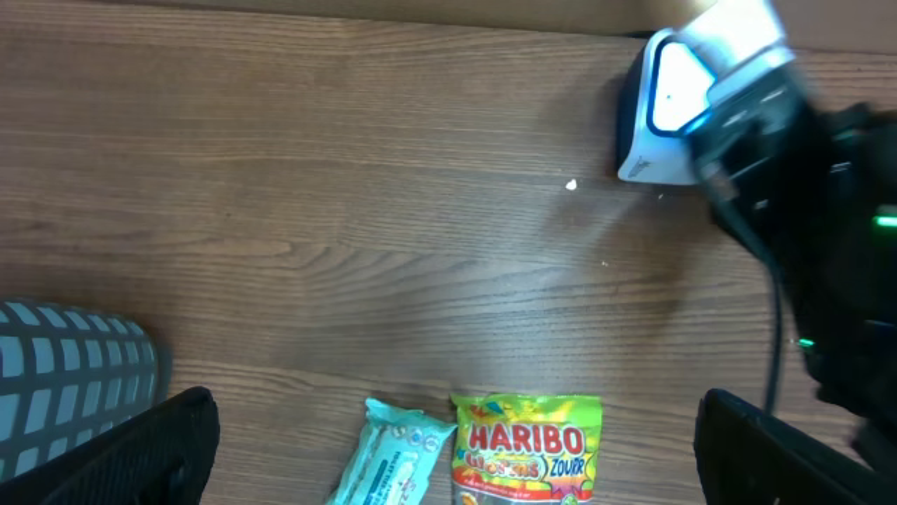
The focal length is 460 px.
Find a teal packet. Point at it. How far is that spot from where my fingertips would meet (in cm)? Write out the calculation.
Where the fingertips would meet: at (445, 414), depth ~ 9.5 cm
Teal packet: at (384, 479), depth ~ 38.9 cm
Ahead = object depth - fingertip depth = 38.9 - 9.5 = 29.4 cm
Right of the fingertips ~ -5.5 cm
Down from the fingertips ~ 16.0 cm
Straight-line distance = sqrt(ahead**2 + right**2 + down**2) = sqrt(29.4**2 + (-5.5)**2 + 16.0**2) = 33.9 cm
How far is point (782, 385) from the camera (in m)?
0.430
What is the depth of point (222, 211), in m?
0.467
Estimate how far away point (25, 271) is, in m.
0.460
